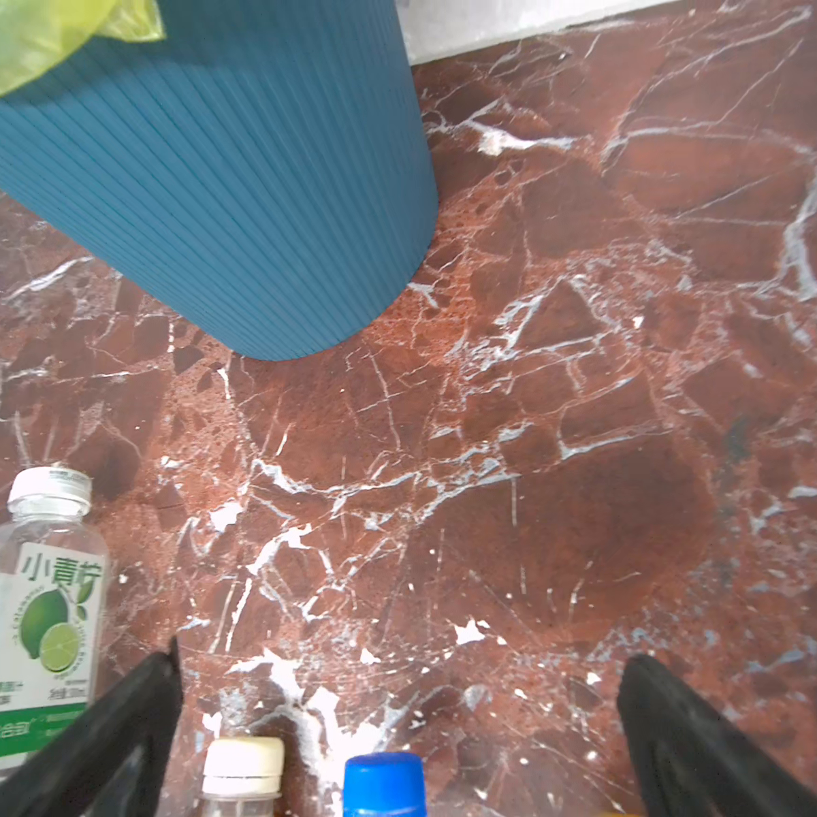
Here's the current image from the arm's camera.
On a centred gripper, which side is a bumper pad against the shorter bottle at x=244, y=761 least needed, right or left?
right

Which half of the photo could be discarded by mistake without losing the tall bottle at x=9, y=690, right or left?
right

Suppose the right side of the image were blacked out. Would the shorter bottle at x=244, y=761 be hidden?
no

To shove the tall bottle at x=9, y=690 toward the middle of the image, which side of it do you press on, left or right?
left

Would pulling the blue bin at x=222, y=154 to the right bring it closer to the centre of the photo?
yes

